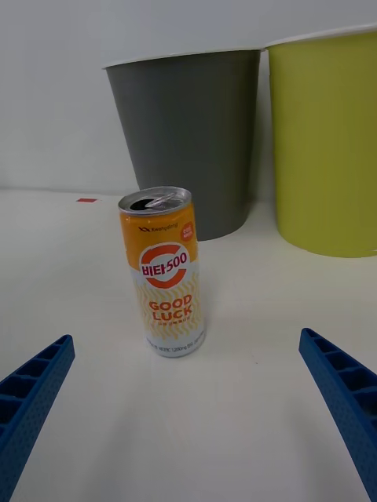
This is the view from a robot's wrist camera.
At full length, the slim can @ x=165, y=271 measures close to fourteen centimetres.
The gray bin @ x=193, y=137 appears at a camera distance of thirty-six centimetres.
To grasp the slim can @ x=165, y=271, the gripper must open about five centimetres.
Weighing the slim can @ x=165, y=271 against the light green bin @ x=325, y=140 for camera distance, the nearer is the slim can.
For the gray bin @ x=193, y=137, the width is seventeen centimetres.
